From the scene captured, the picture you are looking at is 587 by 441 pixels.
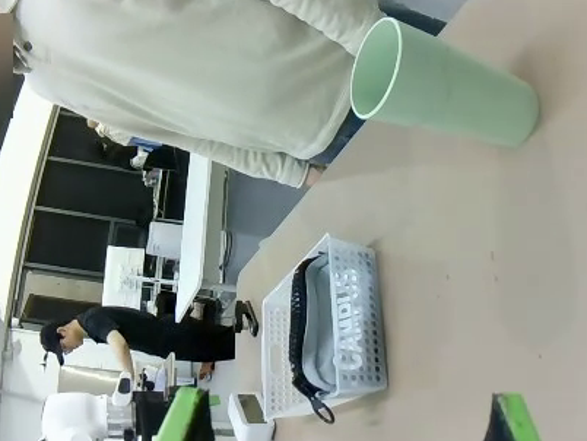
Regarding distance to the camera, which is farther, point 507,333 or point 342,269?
point 342,269

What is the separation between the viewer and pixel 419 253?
56.6cm

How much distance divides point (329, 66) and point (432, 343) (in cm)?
43.2

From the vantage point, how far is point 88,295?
4.942 metres

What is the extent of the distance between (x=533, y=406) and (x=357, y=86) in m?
0.288

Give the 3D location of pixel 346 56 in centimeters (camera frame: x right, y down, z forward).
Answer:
(7.7, -24.0, 75.1)

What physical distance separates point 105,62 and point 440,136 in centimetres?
46.0

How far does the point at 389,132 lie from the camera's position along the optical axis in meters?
0.667

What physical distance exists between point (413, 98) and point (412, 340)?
0.292 meters

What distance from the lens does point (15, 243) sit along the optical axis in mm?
4550

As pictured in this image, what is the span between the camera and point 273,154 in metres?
0.913

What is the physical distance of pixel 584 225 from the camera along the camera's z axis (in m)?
0.357

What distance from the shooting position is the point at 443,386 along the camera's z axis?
1.597 feet

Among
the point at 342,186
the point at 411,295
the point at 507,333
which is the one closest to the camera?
the point at 507,333

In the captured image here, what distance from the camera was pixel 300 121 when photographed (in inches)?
31.36

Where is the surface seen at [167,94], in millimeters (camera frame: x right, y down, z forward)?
(-183, -183, 743)

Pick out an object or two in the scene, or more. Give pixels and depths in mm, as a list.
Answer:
- cup (449,94): 368 mm

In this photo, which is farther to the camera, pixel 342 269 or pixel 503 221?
pixel 342 269
